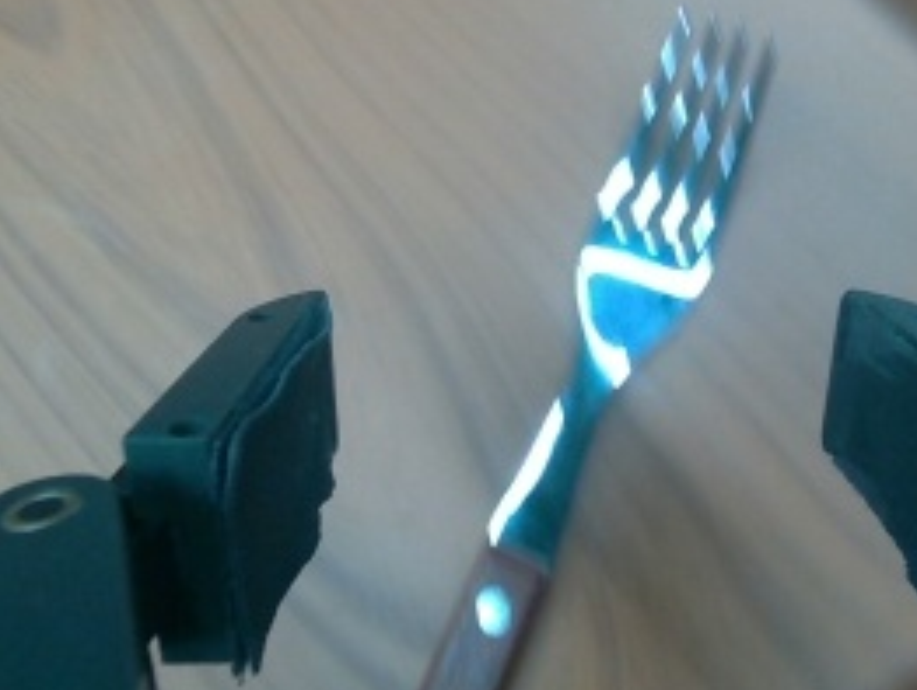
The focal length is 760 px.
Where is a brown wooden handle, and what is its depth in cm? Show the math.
Pixel: (467, 674)
Edge pixels: (450, 627), (517, 657)
Size in pixels = sqrt((517 - 450)^2 + (657 - 627)^2) = 73 px
True size: about 1.4 cm
Distance = focal length * true size / size in pixels = 760 * 1.4 / 73 = 14.6 cm
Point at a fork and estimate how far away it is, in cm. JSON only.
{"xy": [645, 264], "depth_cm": 15.7}
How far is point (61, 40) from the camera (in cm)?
18.5
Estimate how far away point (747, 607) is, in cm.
14.2
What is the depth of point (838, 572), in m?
0.141
